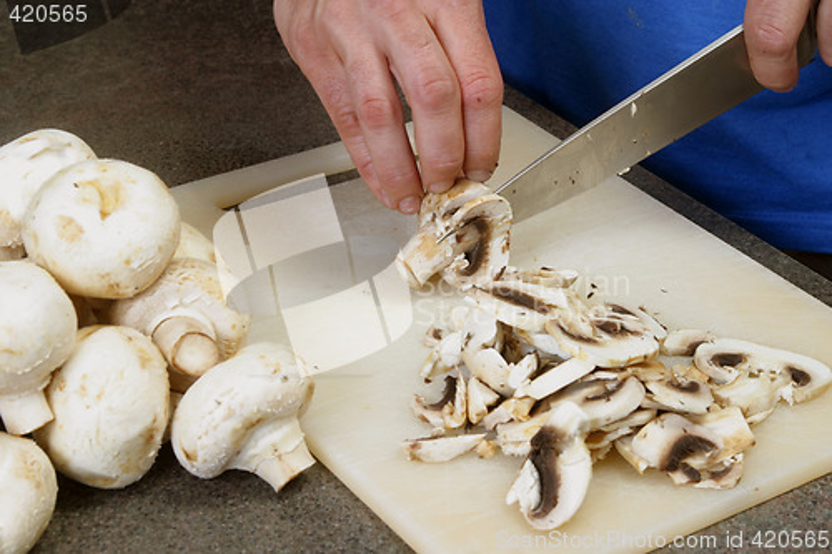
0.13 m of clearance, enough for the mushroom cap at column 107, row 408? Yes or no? yes
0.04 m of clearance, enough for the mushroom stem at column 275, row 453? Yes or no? yes
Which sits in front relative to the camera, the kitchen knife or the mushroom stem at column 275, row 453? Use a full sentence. Comparing how far the kitchen knife and the mushroom stem at column 275, row 453 are from the camera, the nearer is the mushroom stem.
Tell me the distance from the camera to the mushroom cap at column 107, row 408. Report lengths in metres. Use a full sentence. The range from the camera to the mushroom cap at column 107, row 408 is 0.566 m.
